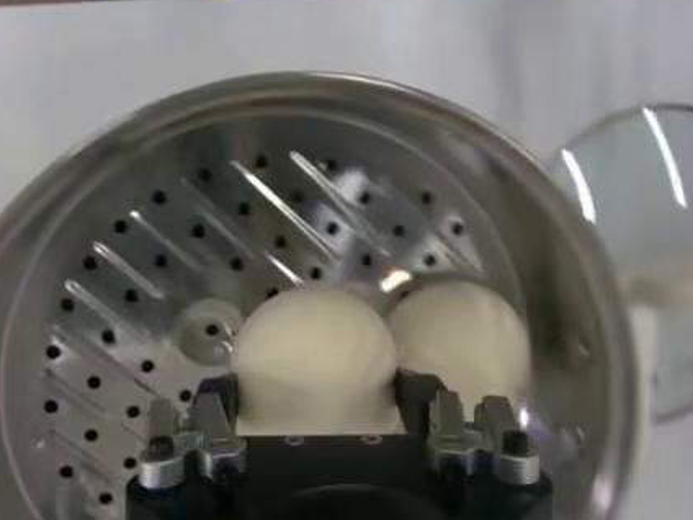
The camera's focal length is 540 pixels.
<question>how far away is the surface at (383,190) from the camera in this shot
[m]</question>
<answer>0.281 metres</answer>
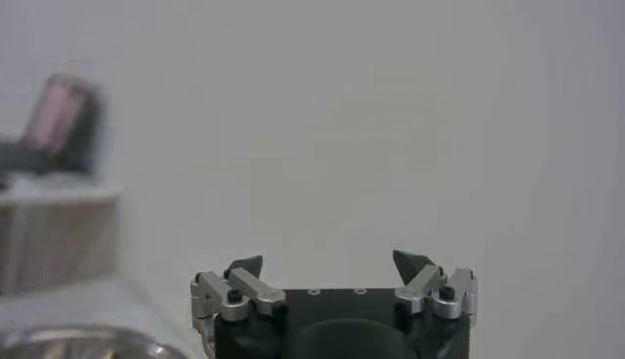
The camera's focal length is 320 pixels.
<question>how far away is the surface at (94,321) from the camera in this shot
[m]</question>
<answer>0.669 metres</answer>
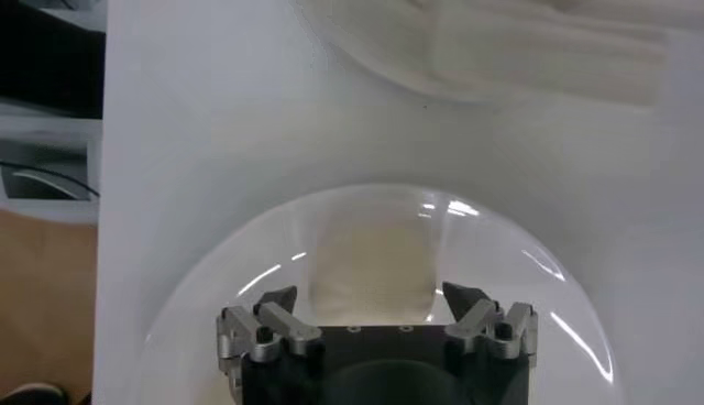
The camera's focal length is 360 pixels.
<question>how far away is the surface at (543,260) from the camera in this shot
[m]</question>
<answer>0.230 metres</answer>
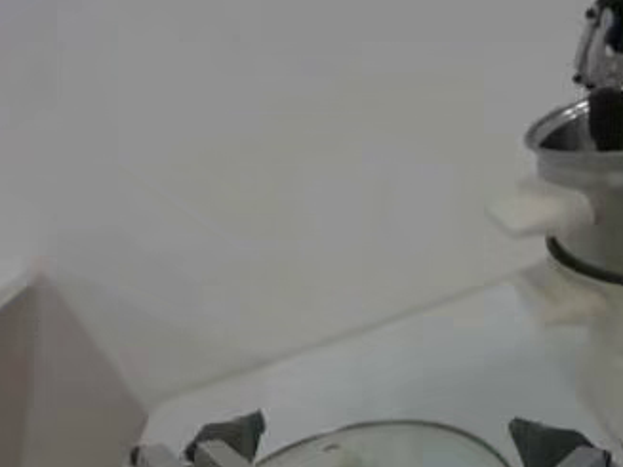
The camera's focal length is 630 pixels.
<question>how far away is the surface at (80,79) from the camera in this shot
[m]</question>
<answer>0.669 metres</answer>
